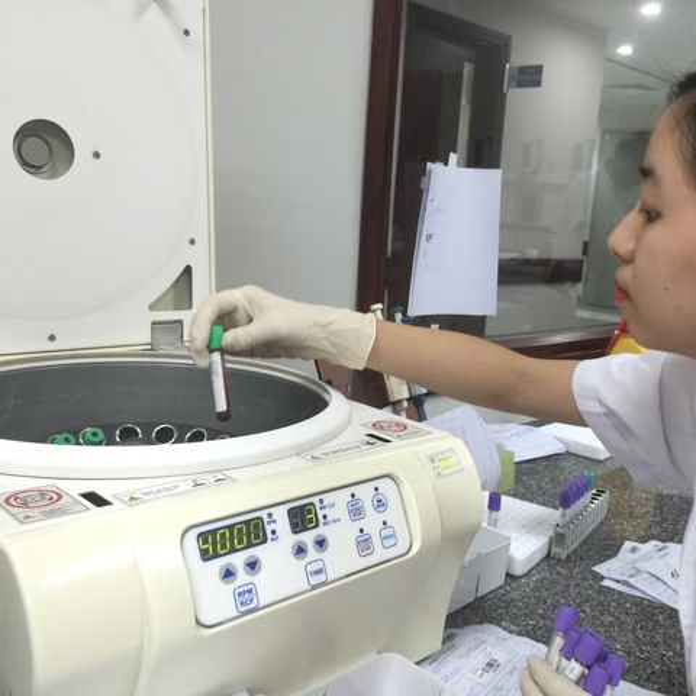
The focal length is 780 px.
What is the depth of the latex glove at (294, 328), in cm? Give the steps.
Edge pixels: (190, 324), (375, 330)
True span ≈ 15.8 cm
Apparent span = √((375 - 190)² + (330 - 324)²) = 185 px
Distance = focal length · true span / apparent span = 780 · 15.8 / 185 = 66.6 cm
